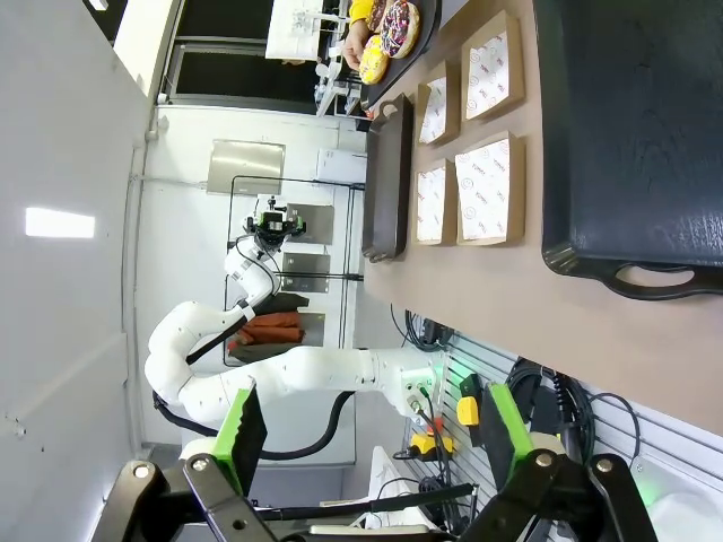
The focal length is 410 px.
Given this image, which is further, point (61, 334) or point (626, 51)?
point (61, 334)

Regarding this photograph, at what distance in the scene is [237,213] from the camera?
4117mm

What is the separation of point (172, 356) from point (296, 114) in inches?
153.39

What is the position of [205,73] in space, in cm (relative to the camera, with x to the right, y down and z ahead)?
(-177.3, -232.6, 398.0)

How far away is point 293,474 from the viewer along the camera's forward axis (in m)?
4.43

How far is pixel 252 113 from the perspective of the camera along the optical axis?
13.522 ft

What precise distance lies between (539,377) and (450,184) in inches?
14.30

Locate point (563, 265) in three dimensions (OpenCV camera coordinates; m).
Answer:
(0.207, -0.015, 0.389)

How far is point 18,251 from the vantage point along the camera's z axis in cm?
167.8

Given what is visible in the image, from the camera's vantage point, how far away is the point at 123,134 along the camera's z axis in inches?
123.23

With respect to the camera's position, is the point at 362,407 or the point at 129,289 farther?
the point at 362,407

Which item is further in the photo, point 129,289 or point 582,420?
point 129,289

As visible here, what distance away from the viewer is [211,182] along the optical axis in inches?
158.87

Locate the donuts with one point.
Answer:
(393, 26)

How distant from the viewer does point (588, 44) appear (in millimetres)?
349

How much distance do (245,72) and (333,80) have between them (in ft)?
5.89

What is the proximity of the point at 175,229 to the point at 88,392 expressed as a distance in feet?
6.40

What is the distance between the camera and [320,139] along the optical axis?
14.167 feet
